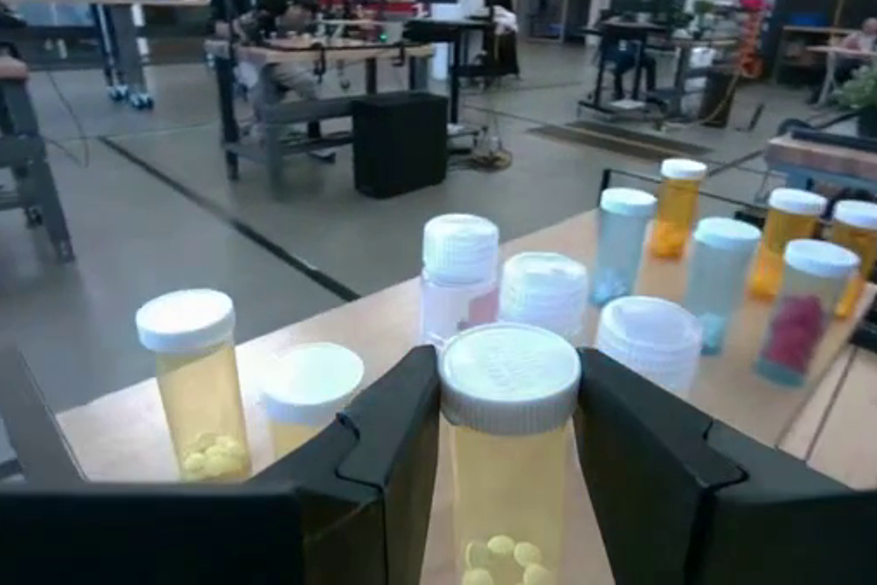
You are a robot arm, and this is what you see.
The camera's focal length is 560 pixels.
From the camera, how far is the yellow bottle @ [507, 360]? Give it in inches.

About 4.2 in.

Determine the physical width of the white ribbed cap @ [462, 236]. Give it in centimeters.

About 3.0 cm.

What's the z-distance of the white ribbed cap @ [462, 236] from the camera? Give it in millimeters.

About 229 mm.

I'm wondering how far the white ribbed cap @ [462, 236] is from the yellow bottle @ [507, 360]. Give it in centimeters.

About 12.8 cm.

